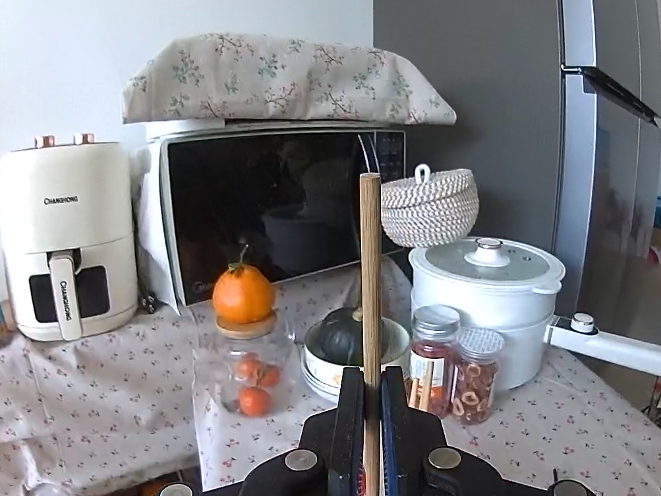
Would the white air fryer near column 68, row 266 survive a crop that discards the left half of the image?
No

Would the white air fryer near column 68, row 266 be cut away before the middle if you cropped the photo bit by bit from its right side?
No

